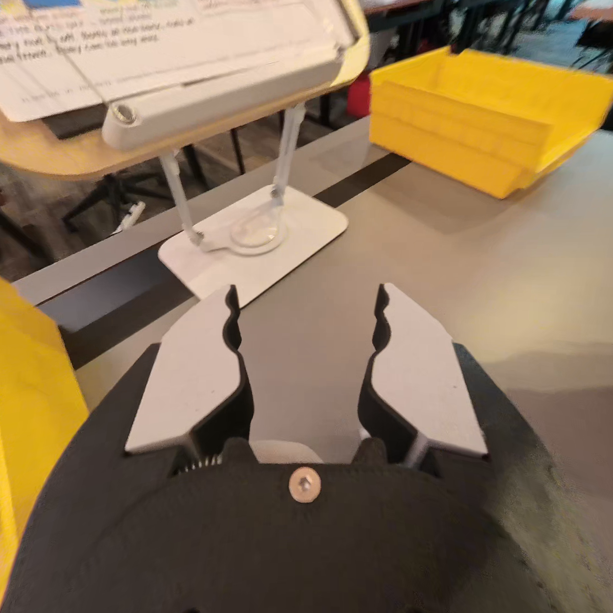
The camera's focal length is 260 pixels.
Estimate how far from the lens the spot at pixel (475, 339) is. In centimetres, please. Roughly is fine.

Looks like 26 cm.

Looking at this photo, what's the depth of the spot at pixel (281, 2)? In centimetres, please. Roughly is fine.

It's about 22 cm away.

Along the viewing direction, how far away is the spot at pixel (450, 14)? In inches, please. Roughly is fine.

89 in.

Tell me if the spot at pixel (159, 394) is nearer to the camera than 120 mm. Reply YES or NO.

YES

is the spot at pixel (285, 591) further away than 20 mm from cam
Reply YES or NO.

YES

